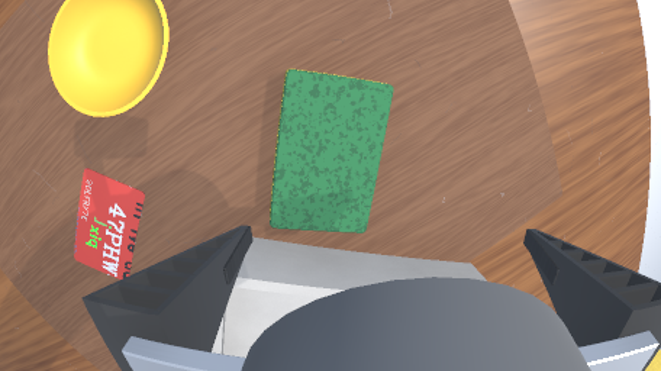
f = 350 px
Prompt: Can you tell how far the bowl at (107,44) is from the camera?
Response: about 18.5 centimeters

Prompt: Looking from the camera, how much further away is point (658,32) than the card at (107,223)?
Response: about 93.4 centimeters

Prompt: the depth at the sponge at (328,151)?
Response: about 21.1 centimeters

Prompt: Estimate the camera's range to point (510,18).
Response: about 22.3 centimeters

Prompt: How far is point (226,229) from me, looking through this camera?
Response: about 24.9 centimeters

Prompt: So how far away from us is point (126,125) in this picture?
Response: about 21.0 centimeters

